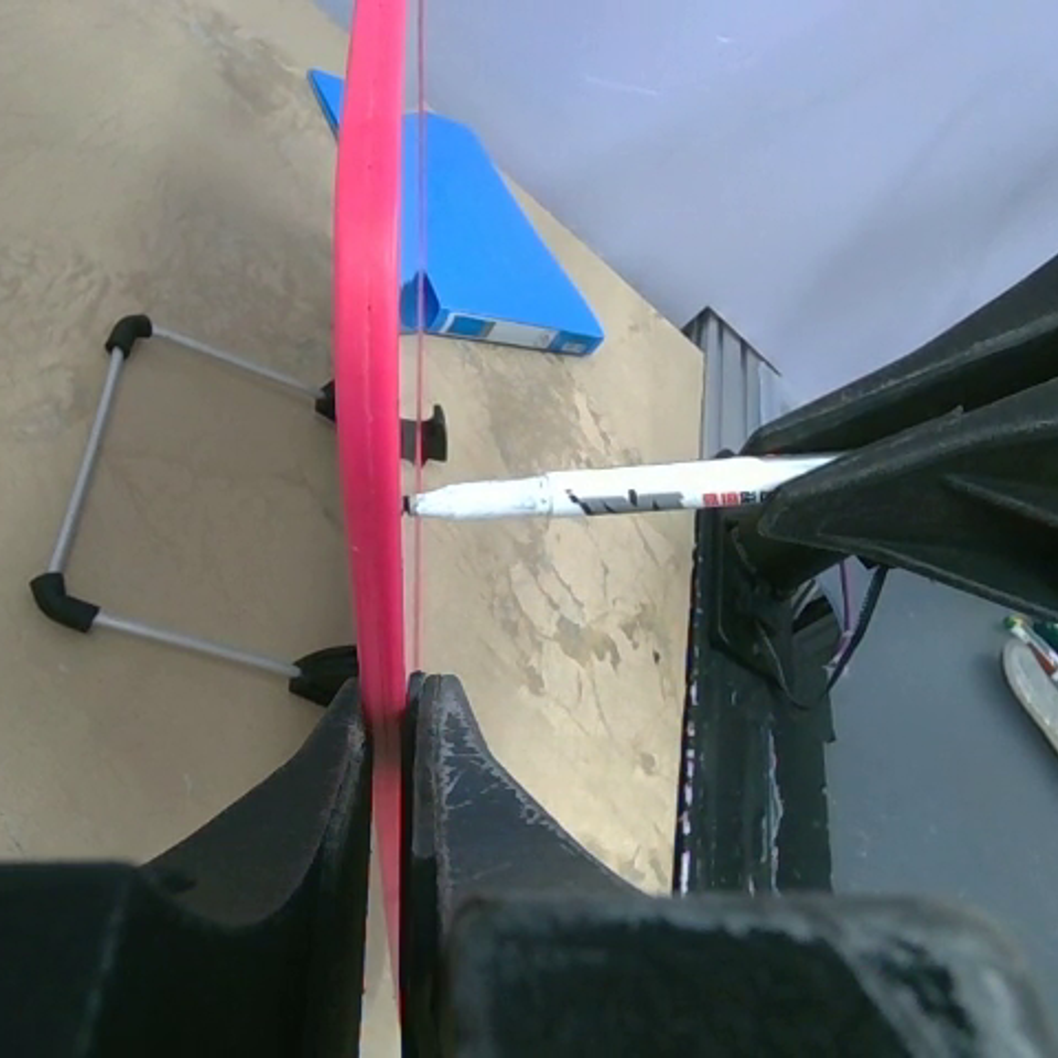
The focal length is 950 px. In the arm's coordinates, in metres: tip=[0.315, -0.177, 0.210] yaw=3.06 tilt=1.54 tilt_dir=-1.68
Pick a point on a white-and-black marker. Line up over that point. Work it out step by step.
White-and-black marker: at (715, 483)
Where the gripper would land: (42, 980)
Gap right in the image ≈ 0.063 m
Gap up in the image ≈ 0.064 m
Image right, in the arm's axes = (cos(yaw), sin(yaw)) = (cos(3.06), sin(3.06)) = (-0.997, 0.082)
Image up, in the arm's axes = (-sin(yaw), cos(yaw)) = (-0.082, -0.997)
Move = gap right × image right + gap up × image up = 0.063 × (-0.997, 0.082) + 0.064 × (-0.082, -0.997) = (-0.068, -0.059) m
New position = tip + move = (0.315, -0.177) + (-0.068, -0.059) = (0.247, -0.236) m
Length of the move = √((-0.068)² + (-0.059)²) = 0.090 m
Already lined up (within 0.02 m)? 0.090 ≥ 0.02, so no
